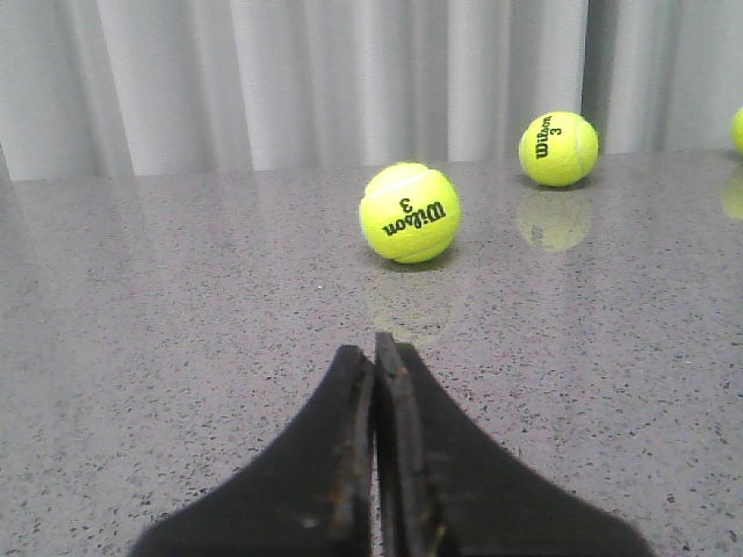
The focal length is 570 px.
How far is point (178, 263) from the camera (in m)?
0.42
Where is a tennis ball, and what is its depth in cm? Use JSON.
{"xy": [409, 214], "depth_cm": 35.8}
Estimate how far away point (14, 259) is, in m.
0.45
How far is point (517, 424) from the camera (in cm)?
23.6
